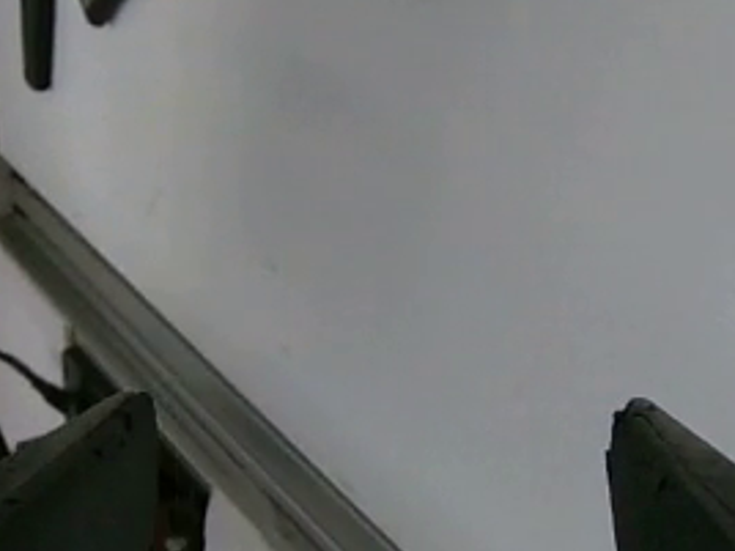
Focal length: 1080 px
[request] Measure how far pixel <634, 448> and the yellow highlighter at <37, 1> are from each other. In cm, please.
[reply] It comes to 59.3 cm.
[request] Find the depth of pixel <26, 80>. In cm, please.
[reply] About 68.6 cm.
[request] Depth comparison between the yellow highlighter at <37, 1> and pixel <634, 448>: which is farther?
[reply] The yellow highlighter at <37, 1> is the more distant one.
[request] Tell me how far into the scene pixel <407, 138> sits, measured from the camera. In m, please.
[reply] 0.390 m, roughly.
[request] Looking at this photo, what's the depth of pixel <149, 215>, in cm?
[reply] Somewhere near 60.0 cm.
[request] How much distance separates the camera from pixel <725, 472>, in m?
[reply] Looks like 0.110 m.
